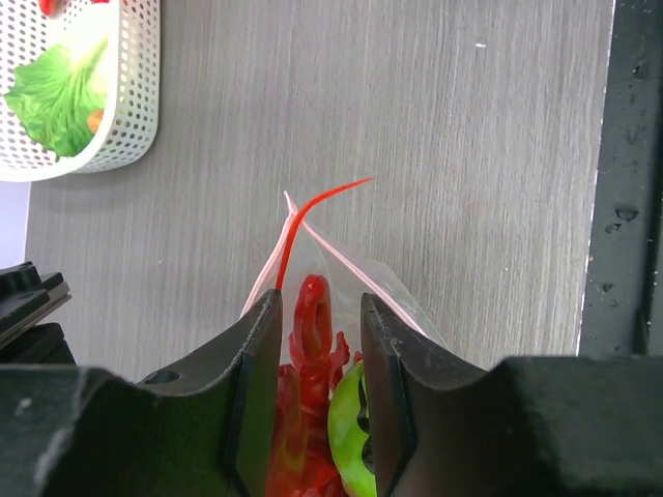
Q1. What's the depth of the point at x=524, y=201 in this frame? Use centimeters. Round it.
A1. Close to 33 cm.

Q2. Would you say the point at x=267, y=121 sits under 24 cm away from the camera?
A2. No.

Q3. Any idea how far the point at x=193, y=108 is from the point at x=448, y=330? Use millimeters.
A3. Approximately 371 mm.

